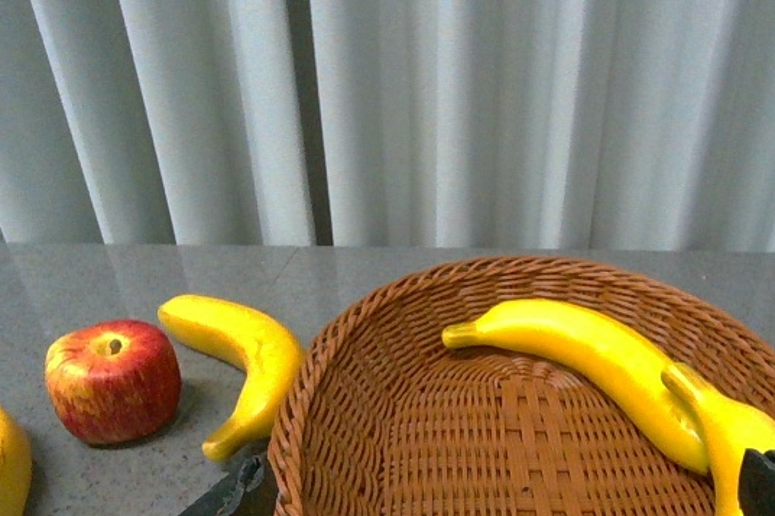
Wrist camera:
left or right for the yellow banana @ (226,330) Left, no doubt.
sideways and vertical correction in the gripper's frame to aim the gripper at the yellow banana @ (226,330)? Move the gripper 15.7 centimeters to the left and 12.1 centimeters down.
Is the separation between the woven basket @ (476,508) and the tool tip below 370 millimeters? Yes.
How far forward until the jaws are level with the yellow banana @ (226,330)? Around 26.4 centimeters to go.
